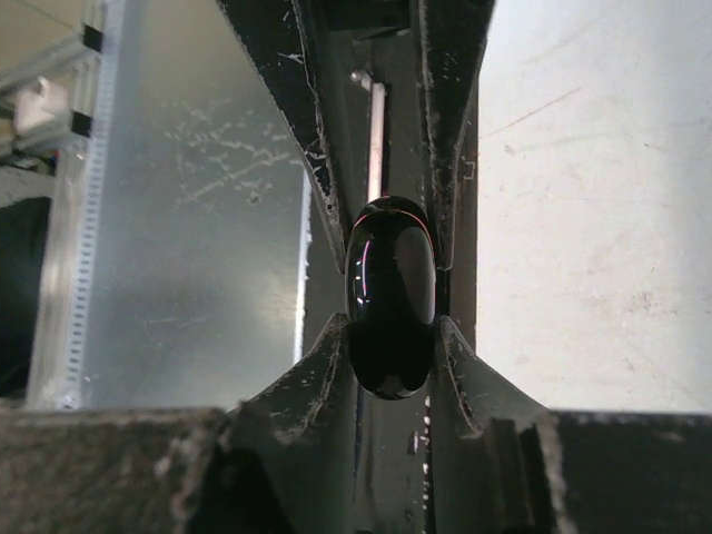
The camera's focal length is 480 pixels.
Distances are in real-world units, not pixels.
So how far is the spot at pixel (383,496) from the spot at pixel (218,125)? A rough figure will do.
around 0.39 metres
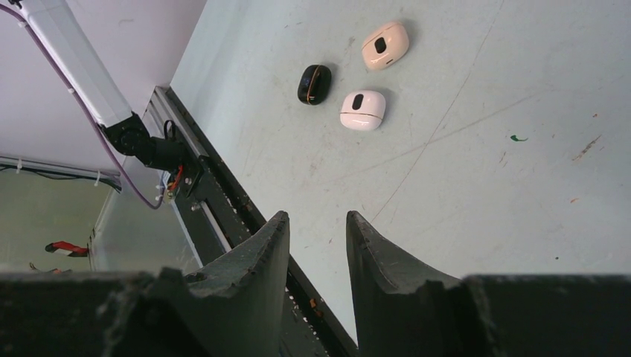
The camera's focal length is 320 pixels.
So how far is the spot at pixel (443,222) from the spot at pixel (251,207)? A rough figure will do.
around 0.31 metres
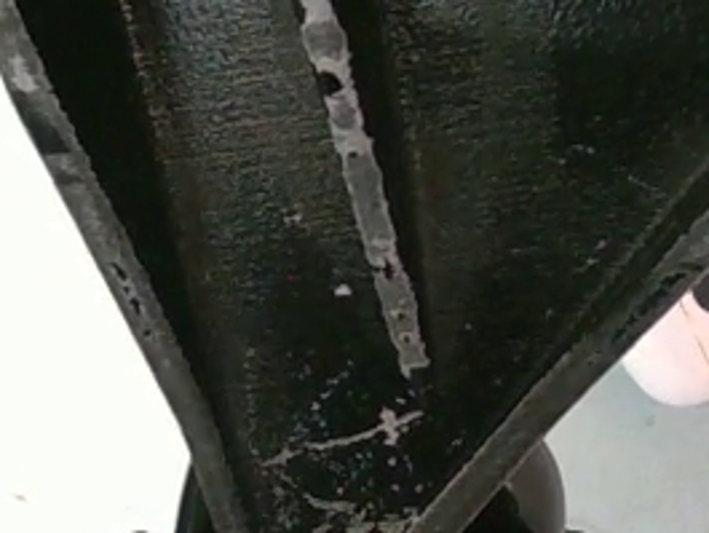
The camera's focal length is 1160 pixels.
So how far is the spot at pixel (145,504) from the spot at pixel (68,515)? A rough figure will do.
around 0.02 metres
